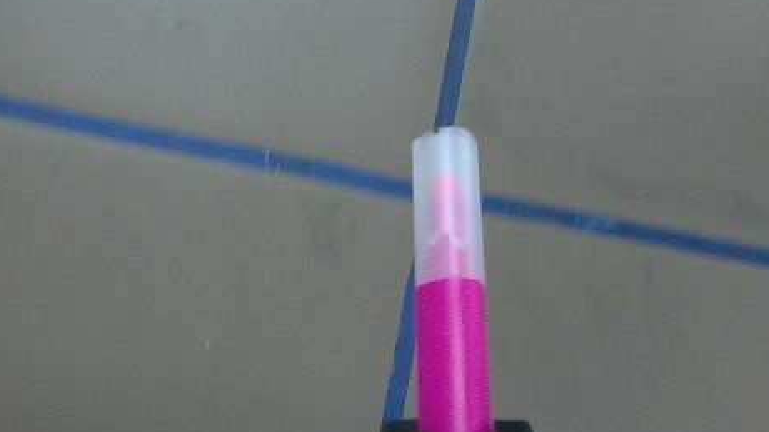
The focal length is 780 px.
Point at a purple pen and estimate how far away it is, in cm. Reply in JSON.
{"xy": [449, 241], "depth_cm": 16.2}
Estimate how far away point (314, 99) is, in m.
0.389
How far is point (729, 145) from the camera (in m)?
0.414
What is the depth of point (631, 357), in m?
0.402
